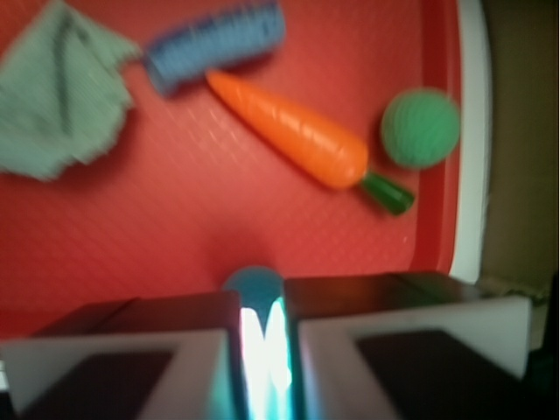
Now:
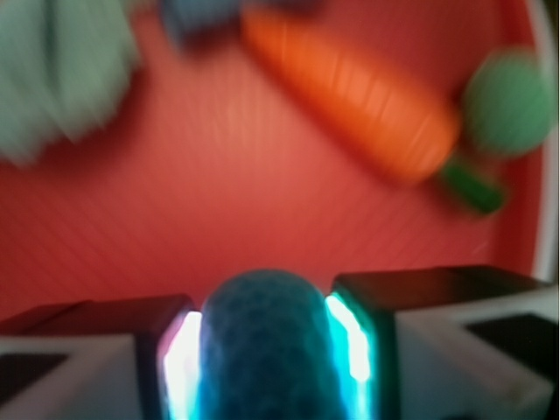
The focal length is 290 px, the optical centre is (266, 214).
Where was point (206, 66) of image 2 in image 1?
[182, 105]
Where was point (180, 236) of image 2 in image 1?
[167, 235]
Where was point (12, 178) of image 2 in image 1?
[32, 194]
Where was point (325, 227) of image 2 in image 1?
[278, 225]
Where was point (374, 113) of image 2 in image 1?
[308, 141]
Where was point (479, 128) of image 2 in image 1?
[392, 147]
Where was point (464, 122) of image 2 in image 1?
[384, 142]
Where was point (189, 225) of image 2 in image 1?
[173, 226]
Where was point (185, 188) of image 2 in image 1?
[170, 198]
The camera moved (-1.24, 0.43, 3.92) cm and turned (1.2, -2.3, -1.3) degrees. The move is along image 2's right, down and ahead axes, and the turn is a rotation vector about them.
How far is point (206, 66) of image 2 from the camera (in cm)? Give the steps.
In image 1: (182, 105)
Lens distortion: small
Without the rotation = (182, 105) rotated by (-1.2, 2.3, 1.3) degrees = (197, 111)
Parallax in y = 111 - 66 = 45 px
Pixels from centre = 111 - 214 = -103 px
Depth = (focal length * move down - pixels from centre * move ahead) / parallax = (290 * 0.43 - (-103) * 3.92) / 45 = (124.7 - (-403.76)) / 45 = 528.46 / 45 = 11.7 cm
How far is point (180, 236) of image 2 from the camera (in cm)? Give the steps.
In image 1: (167, 235)
Lens distortion: small
Without the rotation = (167, 235) rotated by (-1.2, 2.3, 1.3) degrees = (179, 239)
Parallax in y = 239 - 236 = 3 px, too small to triangulate
Depth by eye ≈ 12.5 cm
